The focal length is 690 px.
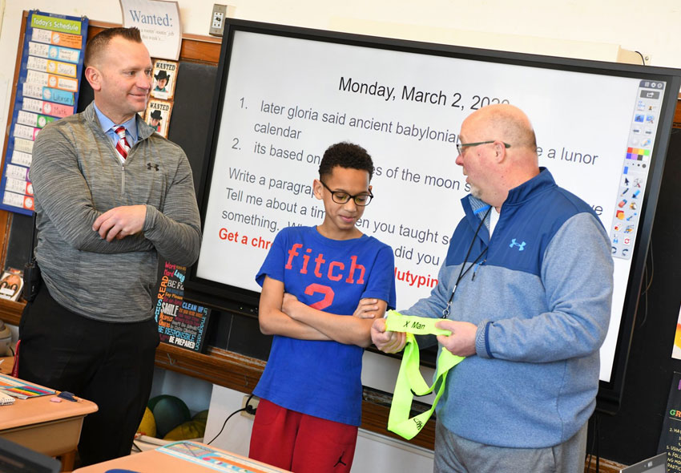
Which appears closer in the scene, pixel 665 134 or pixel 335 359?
pixel 335 359

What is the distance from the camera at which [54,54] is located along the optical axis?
162 inches

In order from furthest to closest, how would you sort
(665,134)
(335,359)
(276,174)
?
(276,174)
(665,134)
(335,359)

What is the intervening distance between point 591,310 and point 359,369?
86 cm

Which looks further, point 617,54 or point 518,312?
point 617,54

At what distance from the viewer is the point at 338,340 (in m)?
2.18

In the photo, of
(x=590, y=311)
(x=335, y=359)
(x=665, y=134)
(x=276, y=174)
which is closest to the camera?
(x=590, y=311)

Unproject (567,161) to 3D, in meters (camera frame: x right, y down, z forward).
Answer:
(0.93, -0.31, 2.82)

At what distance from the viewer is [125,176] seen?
7.59ft

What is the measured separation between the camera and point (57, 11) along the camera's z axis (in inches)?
164

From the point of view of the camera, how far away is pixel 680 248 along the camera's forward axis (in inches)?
111

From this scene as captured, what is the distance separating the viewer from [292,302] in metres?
2.24

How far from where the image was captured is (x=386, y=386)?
3.23 meters

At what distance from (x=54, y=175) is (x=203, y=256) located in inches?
52.6

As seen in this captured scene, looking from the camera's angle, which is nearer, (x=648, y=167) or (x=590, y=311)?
(x=590, y=311)

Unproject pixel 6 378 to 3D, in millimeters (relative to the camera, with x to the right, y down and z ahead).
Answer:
(-939, 399, 1933)

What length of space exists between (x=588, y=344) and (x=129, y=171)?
1546 millimetres

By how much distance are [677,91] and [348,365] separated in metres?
1.62

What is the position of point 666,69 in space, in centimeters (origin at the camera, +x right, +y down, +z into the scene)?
(125, -64, 264)

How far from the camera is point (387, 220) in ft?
10.2

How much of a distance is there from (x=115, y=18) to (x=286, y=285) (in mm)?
2498

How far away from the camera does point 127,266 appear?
229 cm

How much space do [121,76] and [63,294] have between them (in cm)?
75
